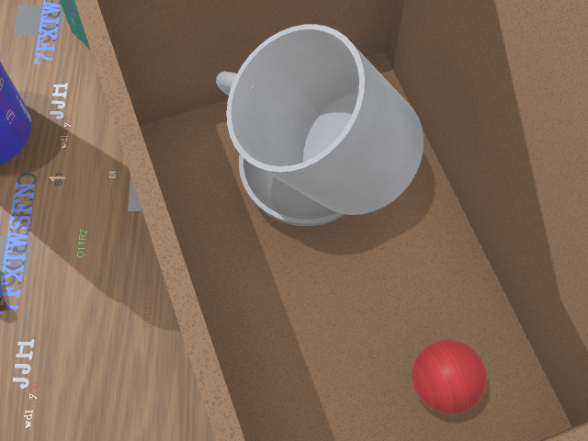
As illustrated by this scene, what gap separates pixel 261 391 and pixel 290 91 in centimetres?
18.1

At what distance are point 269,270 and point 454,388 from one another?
137mm

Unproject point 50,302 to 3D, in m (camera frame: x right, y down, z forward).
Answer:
(-0.153, 0.052, 0.471)

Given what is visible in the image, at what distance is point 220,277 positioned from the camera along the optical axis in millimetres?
477

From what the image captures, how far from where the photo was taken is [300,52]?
16.75 inches

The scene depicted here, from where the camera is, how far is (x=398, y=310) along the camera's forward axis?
470 millimetres

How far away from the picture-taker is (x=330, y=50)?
42.2 centimetres

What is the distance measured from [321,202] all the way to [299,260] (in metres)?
0.054

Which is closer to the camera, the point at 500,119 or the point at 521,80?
the point at 521,80

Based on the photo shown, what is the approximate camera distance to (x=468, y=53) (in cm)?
41.7

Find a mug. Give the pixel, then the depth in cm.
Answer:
(311, 111), 47.7 cm

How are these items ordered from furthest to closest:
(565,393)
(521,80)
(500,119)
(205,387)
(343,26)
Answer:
(343,26) > (565,393) > (500,119) > (521,80) > (205,387)

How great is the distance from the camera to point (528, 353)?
0.461 m

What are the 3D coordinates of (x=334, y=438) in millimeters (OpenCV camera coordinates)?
(24, 127, 439)

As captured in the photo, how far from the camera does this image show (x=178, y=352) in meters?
0.460

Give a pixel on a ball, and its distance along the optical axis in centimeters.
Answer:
(449, 377), 41.3 centimeters

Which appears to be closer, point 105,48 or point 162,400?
point 105,48

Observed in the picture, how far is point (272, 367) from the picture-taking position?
455 mm

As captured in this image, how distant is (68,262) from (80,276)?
0.042 ft
